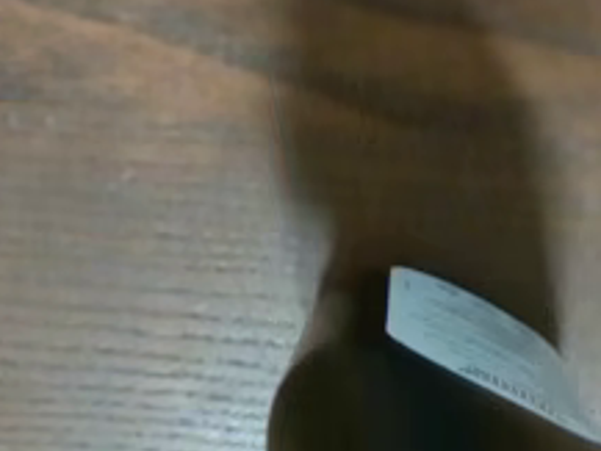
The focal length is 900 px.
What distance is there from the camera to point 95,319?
187 mm

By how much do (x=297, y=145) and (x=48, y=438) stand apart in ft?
0.26

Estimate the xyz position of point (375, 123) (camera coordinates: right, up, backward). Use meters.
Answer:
(0.015, 0.020, -0.174)

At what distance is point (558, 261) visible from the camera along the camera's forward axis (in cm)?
17.4

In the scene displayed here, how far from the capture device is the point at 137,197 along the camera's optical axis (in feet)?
0.60

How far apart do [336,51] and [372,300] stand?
49 mm

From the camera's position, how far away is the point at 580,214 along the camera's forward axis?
17.2 centimetres

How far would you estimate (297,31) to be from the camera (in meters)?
0.17

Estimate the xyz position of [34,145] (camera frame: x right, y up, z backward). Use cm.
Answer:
(-5.0, 1.6, -18.3)

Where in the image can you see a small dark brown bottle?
[441,427]

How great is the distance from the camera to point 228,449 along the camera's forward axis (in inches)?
7.40

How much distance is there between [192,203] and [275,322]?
0.03m

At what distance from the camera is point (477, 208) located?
17.4cm

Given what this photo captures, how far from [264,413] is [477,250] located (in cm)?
5.4

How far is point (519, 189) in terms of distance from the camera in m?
0.17
